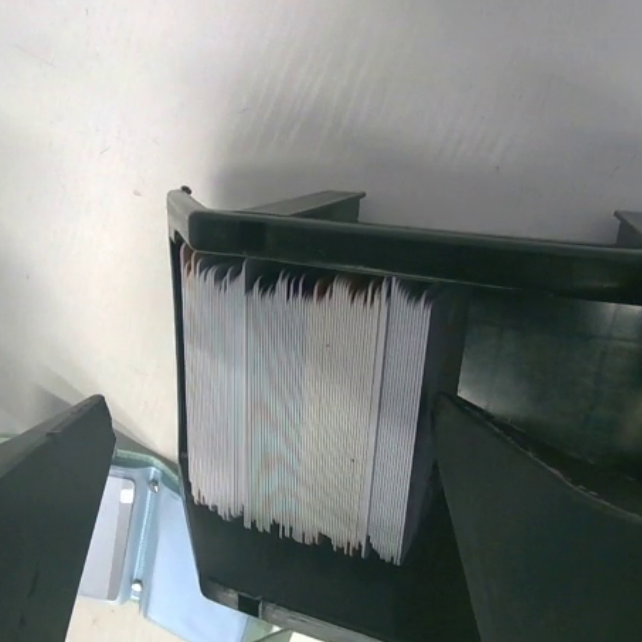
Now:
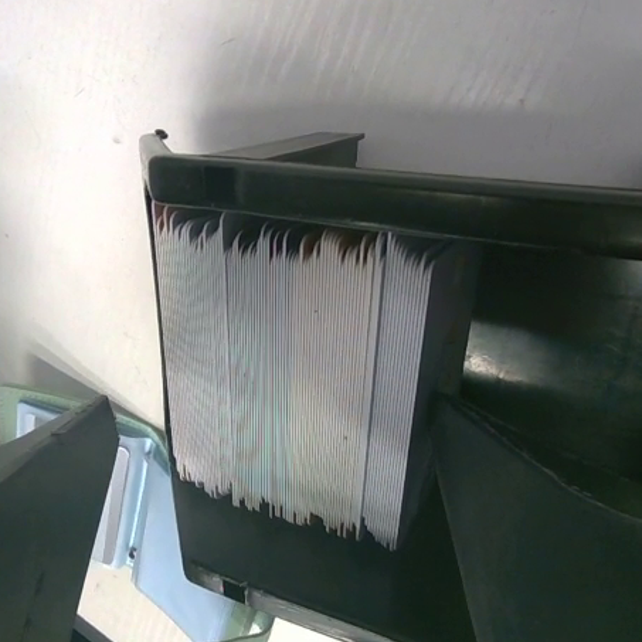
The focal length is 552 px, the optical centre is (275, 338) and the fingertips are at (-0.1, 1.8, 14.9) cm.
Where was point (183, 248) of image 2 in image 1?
[208, 290]
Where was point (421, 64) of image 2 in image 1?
[412, 134]
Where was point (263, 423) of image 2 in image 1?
[275, 450]
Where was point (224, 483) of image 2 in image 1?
[237, 506]
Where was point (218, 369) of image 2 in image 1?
[235, 400]
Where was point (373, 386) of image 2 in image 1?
[378, 413]
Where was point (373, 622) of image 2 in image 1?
[380, 631]
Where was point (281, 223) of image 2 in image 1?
[298, 268]
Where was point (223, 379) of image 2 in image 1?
[239, 409]
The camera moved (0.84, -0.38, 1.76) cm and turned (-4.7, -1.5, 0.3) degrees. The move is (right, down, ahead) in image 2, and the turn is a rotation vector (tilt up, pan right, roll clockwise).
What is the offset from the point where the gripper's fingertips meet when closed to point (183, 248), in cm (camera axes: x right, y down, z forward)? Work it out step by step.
In image 1: (208, 290)
Lens distortion: small
Corrected for the turn = (208, 290) rotated by (4.7, 1.5, -0.3) degrees = (222, 244)
Parallax in x = 222 - 183 = 39 px
Pixels from centre = 222 - 275 = -53 px
Depth = (focal length * move right - pixels from centre * move ahead) / parallax = (552 * 0.84 - (-53) * 1.76) / 39 = (463.68 - (-93.28)) / 39 = 556.96 / 39 = 14.3 cm
Right of the camera = (x - centre x) * depth / focal length = (183 - 275) * 14.3 / 552 = -2.4 cm
Down from the camera = (y - centre y) * depth / focal length = (248 - 338) * 14.3 / 552 = -2.3 cm
Offset = (right, down, depth) - fingertips = (-2.4, -2.3, 14.3) - (-0.1, 1.8, 14.9) = (-2.3, -4.1, -0.6) cm
Between the fingers? no
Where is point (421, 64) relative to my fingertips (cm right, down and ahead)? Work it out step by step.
In image 1: (412, 134)
Lens distortion: small, but there's too little parallax to triangulate reliably
Depth ~ 15.4 cm
Right of the camera = (x - centre x) * depth / focal length = (421 - 275) * 15.4 / 552 = 4.1 cm
Down from the camera = (y - centre y) * depth / focal length = (64 - 338) * 15.4 / 552 = -7.6 cm
Offset = (right, down, depth) - fingertips = (4.1, -7.6, 15.4) - (-0.1, 1.8, 14.9) = (4.2, -9.4, 0.5) cm
Between the fingers? no
